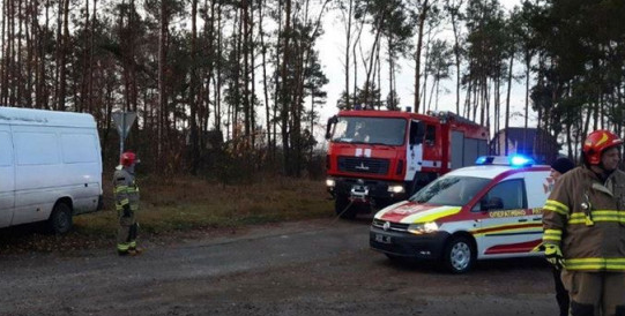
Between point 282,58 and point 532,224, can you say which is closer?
point 532,224

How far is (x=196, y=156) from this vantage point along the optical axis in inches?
1481

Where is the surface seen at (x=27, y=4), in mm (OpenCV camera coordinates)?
(-14254, -7711, 32663)

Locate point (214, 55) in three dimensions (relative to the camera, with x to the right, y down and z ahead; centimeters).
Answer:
(-545, -567, 3697)

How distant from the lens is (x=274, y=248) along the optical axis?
43.7ft

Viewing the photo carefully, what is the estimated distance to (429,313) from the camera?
7675 millimetres

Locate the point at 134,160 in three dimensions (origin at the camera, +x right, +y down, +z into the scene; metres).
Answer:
(-3.21, 0.05, 11.94)

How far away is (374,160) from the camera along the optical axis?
702 inches

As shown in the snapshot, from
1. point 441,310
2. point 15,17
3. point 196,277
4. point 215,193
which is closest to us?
point 441,310

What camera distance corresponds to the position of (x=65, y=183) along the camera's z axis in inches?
506

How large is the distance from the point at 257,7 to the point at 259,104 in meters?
7.94

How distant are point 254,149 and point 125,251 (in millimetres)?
26334

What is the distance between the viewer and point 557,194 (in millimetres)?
5492

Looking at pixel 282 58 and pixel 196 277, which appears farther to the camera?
pixel 282 58

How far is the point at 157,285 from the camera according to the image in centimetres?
896

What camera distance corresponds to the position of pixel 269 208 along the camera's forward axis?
66.2 feet

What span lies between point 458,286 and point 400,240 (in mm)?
1281

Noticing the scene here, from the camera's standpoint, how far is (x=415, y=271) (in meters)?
10.6

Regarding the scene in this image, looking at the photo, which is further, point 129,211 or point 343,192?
point 343,192

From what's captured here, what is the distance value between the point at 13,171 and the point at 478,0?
158 ft

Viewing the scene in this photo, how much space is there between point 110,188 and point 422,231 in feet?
47.8

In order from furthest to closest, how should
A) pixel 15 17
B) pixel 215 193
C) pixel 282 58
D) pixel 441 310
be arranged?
pixel 282 58 > pixel 15 17 > pixel 215 193 > pixel 441 310

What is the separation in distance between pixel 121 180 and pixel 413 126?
29.8 ft
